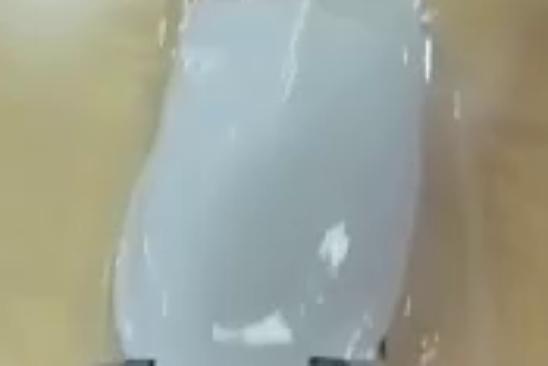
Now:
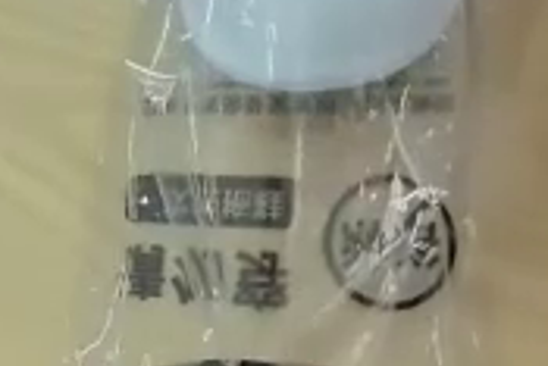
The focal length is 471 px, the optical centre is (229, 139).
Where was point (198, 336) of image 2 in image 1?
out of view
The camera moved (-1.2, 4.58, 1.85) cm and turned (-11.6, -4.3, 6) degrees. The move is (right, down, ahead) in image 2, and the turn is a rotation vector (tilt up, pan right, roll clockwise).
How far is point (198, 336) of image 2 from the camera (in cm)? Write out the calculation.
In image 1: out of view, so can't triangulate
Depth ≈ 14.2 cm
